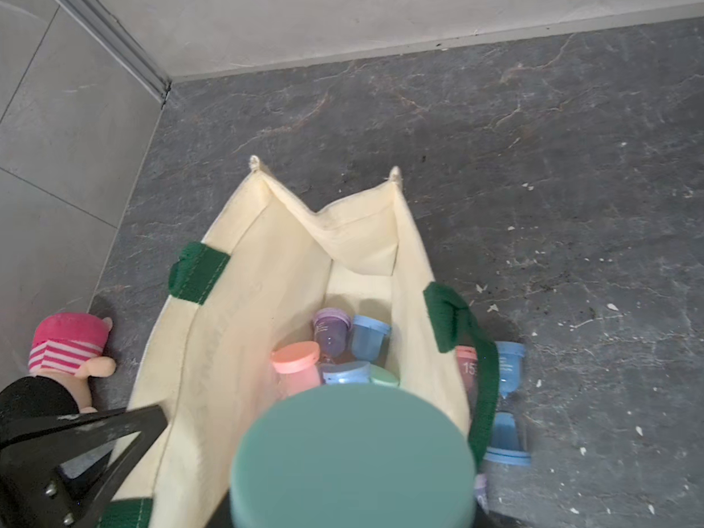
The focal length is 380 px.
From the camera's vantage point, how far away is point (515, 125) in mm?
480

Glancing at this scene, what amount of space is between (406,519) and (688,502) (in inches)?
15.89

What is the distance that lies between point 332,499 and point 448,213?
43.3 centimetres

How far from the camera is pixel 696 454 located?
329 mm

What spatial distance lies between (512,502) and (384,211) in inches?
11.43

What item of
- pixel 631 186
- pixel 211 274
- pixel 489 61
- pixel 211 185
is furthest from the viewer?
pixel 211 185

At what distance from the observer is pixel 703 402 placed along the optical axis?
1.109 ft

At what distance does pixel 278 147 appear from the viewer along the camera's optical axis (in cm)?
59.7

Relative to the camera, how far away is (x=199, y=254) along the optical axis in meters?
0.26

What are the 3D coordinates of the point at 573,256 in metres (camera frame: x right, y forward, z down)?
(0.239, 0.409, -0.008)

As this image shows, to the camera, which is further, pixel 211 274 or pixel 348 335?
pixel 348 335

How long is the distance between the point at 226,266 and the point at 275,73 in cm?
48.4

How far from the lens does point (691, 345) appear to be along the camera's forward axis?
35.3 centimetres

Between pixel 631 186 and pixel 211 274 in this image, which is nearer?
pixel 211 274

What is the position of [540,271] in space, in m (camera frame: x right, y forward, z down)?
(0.206, 0.415, 0.007)

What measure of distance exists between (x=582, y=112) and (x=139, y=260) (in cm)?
66.1

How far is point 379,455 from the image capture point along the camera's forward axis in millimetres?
73

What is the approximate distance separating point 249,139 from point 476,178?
0.37m

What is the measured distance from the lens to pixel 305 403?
0.08 meters

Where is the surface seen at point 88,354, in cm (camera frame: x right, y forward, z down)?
(-35.7, 53.2, 11.4)

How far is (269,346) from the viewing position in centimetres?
38.8

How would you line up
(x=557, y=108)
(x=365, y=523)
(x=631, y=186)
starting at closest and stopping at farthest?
(x=365, y=523), (x=631, y=186), (x=557, y=108)

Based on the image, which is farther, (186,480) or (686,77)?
(686,77)
